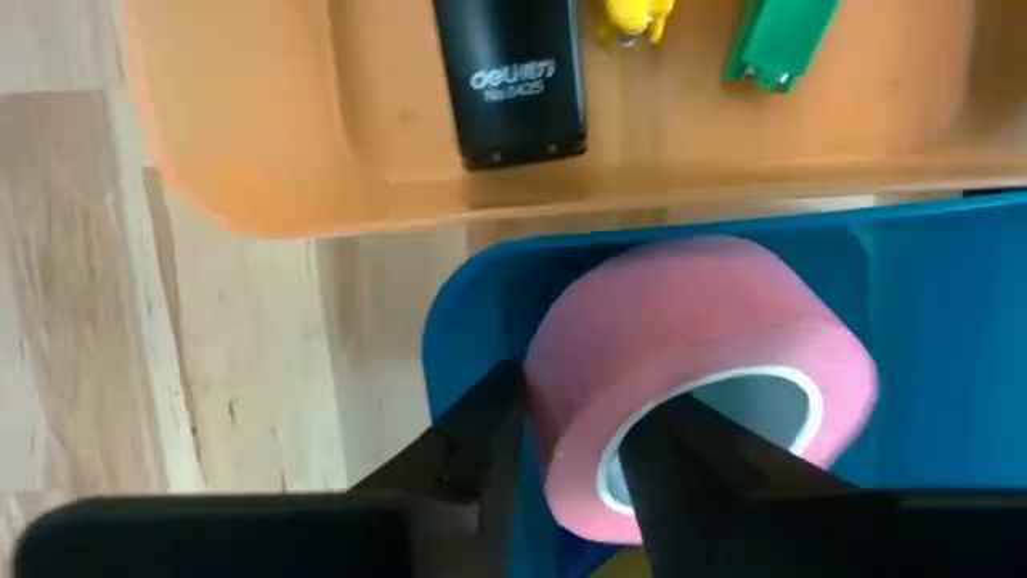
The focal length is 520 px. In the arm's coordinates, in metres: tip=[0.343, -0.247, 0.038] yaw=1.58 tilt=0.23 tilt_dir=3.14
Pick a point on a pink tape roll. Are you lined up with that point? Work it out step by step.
Pink tape roll: pixel (706, 354)
Spot straight below the gripper: (571, 377)
Offset right in the picture: about 0.017 m
Offset up in the picture: about 0.013 m
Picture right, in the arm's axes = (cos(yaw), sin(yaw)) = (cos(1.58), sin(1.58)) = (-0.009, 1.000)
Picture up, in the arm's axes = (-sin(yaw), cos(yaw)) = (-1.000, -0.009)
Move = offset right * picture right + offset up * picture up = 0.017 * (-0.009, 1.000) + 0.013 * (-1.000, -0.009) = (-0.013, 0.017) m
Goal = tip + move = (0.343, -0.247) + (-0.013, 0.017) = (0.330, -0.230) m
Distance to move = sqrt((-0.013)^2 + 0.017^2) = 0.021 m
Lined up (within 0.02 m)? 0.021 >= 0.02, so no
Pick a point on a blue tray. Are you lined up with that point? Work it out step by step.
Blue tray: pixel (931, 305)
Spot straight below the gripper: (571, 377)
Offset right in the picture: about 0.102 m
Offset up in the picture: about 0.009 m
Picture right, in the arm's axes = (cos(yaw), sin(yaw)) = (cos(1.58), sin(1.58)) = (-0.009, 1.000)
Picture up, in the arm's axes = (-sin(yaw), cos(yaw)) = (-1.000, -0.009)
Move = offset right * picture right + offset up * picture up = 0.102 * (-0.009, 1.000) + 0.009 * (-1.000, -0.009) = (-0.010, 0.102) m
Goal = tip + move = (0.343, -0.247) + (-0.010, 0.102) = (0.333, -0.145) m
Distance to move = sqrt((-0.010)^2 + 0.102^2) = 0.102 m
Lined up (within 0.02 m)? 0.102 >= 0.02, so no
